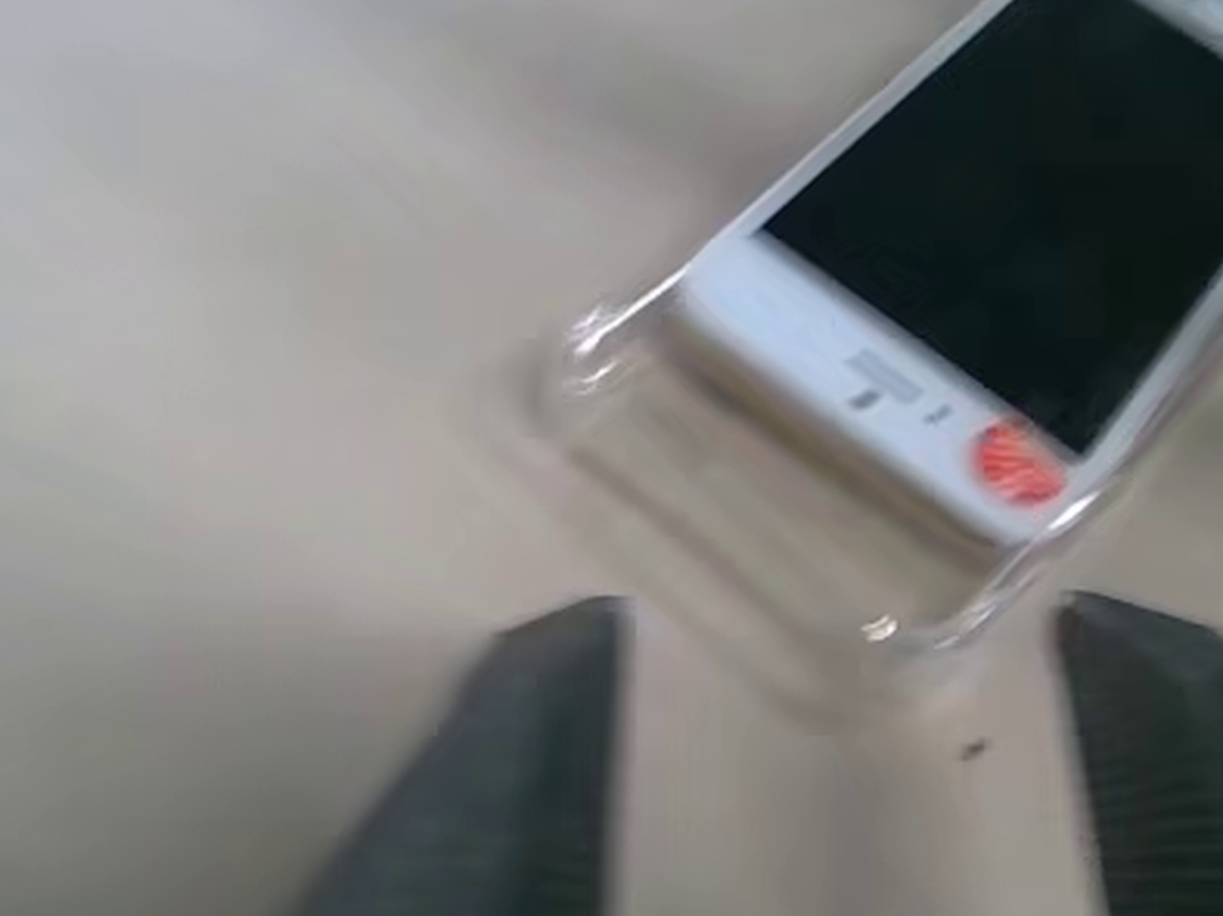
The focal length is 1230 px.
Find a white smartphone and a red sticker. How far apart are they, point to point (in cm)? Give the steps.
White smartphone: at (994, 274), depth ≈ 15.8 cm
Red sticker: at (1007, 461), depth ≈ 14.2 cm
Difference in the image plane ≈ 2.6 cm
Depth difference = 15.8 − 14.2 = 1.6 cm
Straight-line distance = √(difference in the image plane² + depth difference²) = √(2.6² + 1.6²) = 3.1 cm
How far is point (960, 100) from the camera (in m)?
0.17
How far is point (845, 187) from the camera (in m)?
0.16
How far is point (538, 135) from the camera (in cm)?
16.5
